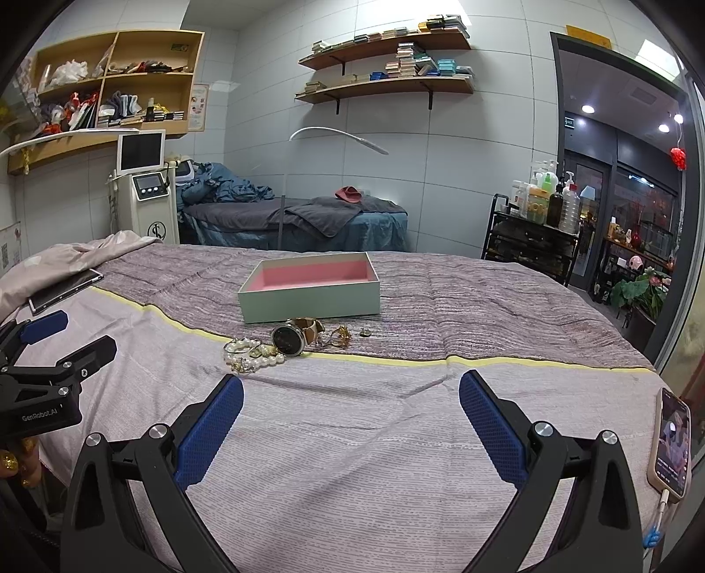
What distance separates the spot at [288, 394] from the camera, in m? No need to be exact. around 0.24 metres
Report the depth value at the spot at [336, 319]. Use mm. around 378 millimetres
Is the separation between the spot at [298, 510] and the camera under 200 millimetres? yes
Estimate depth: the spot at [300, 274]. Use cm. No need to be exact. around 50 centimetres
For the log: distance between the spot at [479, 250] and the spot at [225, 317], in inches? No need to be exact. around 54 inches
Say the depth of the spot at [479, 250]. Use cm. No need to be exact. around 137 centimetres
